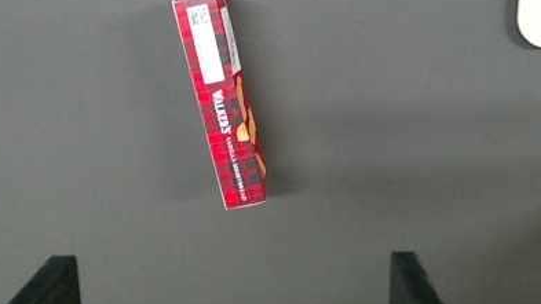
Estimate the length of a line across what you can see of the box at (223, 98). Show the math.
Real size ~ 4.8 cm
Opposite edges: (198, 104), (245, 93)
Size in pixels = sqrt((245 - 198)**2 + (104 - 93)**2) = 48 px
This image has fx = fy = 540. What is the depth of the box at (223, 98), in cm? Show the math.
Distance = focal length * real size / size in pixels = 540 * 4.8 / 48 = 54.0 cm
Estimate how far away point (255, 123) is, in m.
0.605
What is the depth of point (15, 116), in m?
0.606
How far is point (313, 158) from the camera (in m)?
0.611
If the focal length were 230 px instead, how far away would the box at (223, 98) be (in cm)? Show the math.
Distance = focal length * real size / size in pixels = 230 * 4.8 / 48 = 23.0 cm
